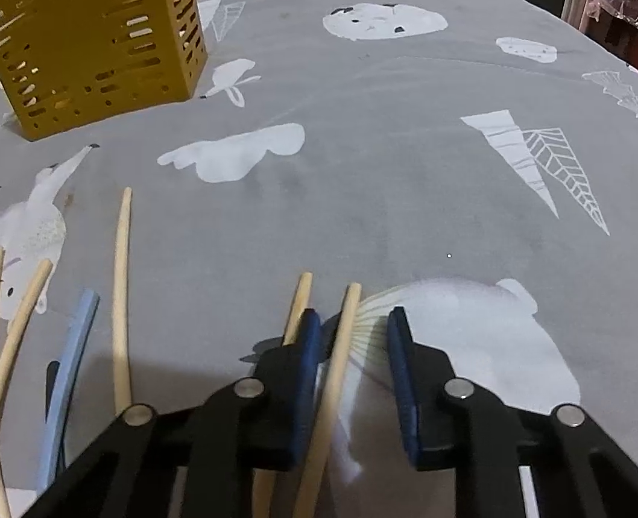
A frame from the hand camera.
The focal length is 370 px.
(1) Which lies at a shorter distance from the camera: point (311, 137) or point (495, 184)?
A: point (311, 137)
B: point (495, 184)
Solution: B
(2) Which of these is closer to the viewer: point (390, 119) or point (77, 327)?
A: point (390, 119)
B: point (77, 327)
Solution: B
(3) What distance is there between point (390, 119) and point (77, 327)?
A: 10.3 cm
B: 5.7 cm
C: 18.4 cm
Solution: C
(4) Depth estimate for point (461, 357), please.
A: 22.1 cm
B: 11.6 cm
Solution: B
